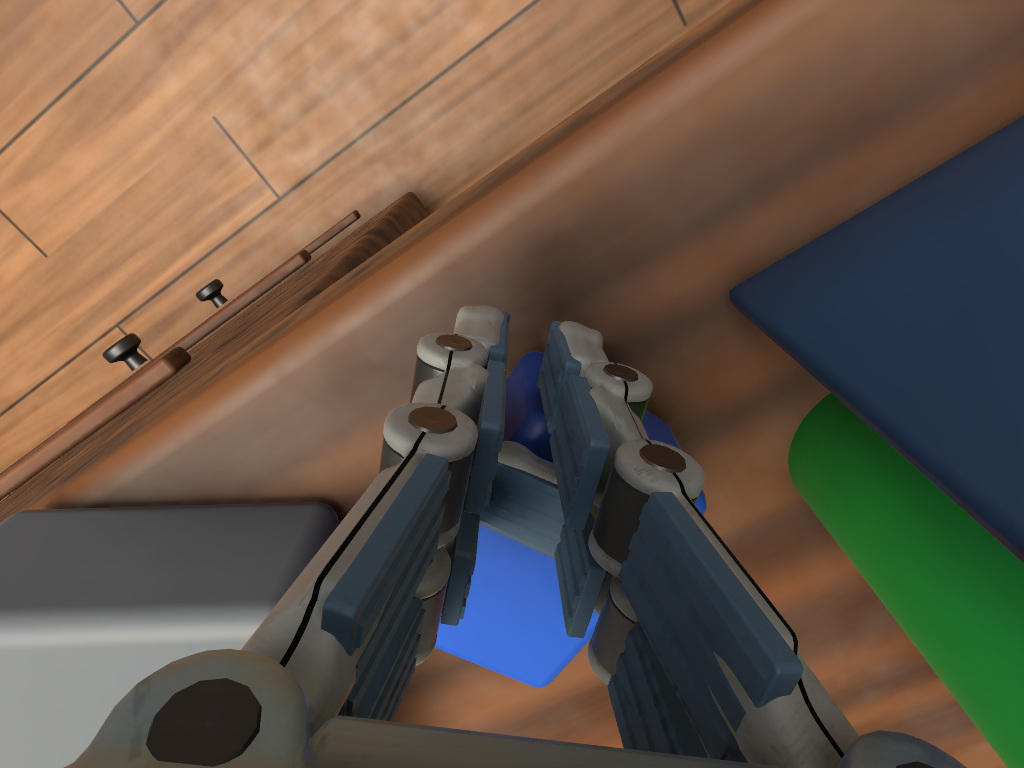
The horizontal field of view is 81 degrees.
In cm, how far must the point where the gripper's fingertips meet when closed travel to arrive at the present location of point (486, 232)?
6.5

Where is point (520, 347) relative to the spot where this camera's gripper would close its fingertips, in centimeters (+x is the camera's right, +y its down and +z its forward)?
(0.2, -2.3, 4.7)

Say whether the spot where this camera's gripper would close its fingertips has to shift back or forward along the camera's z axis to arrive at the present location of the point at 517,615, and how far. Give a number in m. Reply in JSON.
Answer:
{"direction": "forward", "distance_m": 0.031}

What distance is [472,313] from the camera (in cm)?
14.6

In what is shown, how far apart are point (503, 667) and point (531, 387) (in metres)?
0.091

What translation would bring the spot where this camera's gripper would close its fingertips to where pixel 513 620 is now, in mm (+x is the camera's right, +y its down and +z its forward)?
(0, 60, 31)

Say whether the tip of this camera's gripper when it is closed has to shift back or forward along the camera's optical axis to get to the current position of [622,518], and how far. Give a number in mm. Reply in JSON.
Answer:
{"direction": "back", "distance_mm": 52}

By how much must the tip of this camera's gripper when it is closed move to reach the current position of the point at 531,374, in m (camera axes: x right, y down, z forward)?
(0.005, -0.014, 0.027)

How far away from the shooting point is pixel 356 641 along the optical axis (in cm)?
6.2

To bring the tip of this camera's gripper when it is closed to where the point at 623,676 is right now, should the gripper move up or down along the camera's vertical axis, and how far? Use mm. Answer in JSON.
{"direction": "down", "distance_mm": 40}

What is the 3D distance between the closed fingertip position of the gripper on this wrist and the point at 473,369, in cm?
3.5

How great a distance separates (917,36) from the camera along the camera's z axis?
0.159m

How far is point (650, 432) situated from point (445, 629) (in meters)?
0.087

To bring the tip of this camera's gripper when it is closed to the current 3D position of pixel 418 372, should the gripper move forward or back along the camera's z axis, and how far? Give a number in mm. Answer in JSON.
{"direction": "back", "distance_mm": 25}

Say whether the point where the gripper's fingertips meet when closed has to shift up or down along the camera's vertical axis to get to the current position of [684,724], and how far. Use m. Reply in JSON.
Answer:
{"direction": "down", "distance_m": 0.039}

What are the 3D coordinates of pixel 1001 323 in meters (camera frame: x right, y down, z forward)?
(0.092, -0.011, 0.112)

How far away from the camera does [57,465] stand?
0.579 metres

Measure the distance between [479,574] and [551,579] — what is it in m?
0.021

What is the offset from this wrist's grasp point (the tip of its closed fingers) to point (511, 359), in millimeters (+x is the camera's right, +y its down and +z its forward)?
(-1, -19, 49)

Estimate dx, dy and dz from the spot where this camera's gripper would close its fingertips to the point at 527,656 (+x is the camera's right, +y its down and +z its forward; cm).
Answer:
(0.4, 7.4, 3.8)
